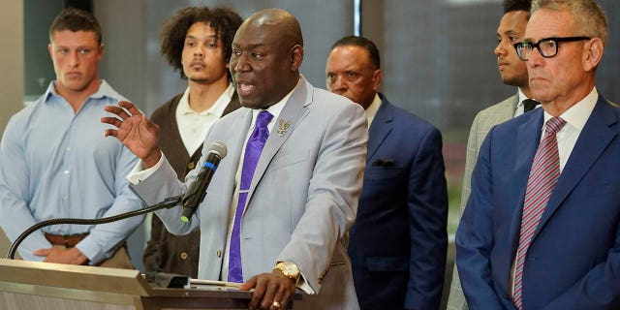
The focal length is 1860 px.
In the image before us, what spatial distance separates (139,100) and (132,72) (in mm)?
212

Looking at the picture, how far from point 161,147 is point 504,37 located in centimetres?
201

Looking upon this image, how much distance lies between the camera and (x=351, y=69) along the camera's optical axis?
370 inches

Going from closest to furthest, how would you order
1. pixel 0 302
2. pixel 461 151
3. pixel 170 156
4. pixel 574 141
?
pixel 0 302
pixel 574 141
pixel 170 156
pixel 461 151

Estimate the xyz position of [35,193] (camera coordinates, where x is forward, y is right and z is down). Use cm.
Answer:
(953, -141, 20)

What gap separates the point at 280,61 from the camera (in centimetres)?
625

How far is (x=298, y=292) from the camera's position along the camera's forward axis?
5373mm

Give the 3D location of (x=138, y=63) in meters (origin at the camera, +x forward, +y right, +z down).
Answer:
(13.43, -1.24, -0.66)

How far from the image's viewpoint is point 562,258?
19.1 ft

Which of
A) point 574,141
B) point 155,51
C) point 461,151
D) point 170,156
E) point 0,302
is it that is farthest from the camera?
point 155,51

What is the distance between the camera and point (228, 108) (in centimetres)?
926

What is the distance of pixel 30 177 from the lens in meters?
9.59

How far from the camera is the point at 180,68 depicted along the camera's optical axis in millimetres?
10344

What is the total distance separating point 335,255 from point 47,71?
7515mm

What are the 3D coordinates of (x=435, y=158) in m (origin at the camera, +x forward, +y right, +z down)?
(8.77, 0.59, 0.02)

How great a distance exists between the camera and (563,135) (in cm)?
612

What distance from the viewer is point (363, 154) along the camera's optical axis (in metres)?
6.18

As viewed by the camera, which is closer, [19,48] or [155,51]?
[19,48]

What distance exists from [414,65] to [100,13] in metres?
3.09

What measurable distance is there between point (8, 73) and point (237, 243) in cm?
532

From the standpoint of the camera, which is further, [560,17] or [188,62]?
[188,62]

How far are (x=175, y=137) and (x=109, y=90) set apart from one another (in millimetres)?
671

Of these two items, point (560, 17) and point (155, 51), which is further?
point (155, 51)
